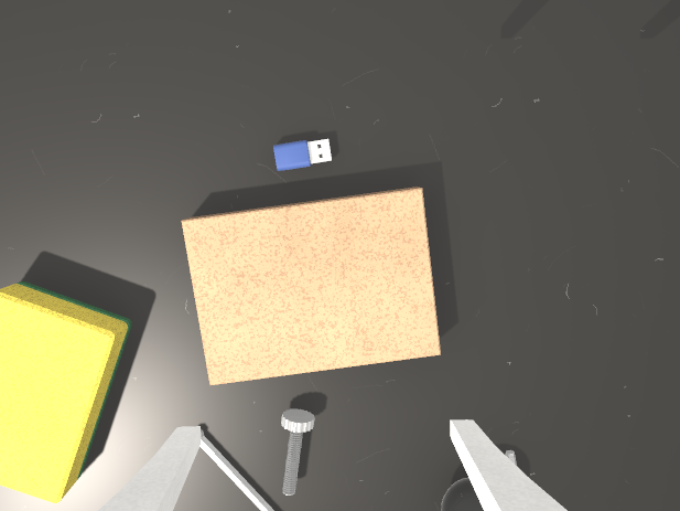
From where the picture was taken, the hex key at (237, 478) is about 34.4 cm away.
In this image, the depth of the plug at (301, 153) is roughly 31.2 cm.
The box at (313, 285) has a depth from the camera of 31.0 cm.
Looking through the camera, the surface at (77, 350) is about 30.6 cm away.
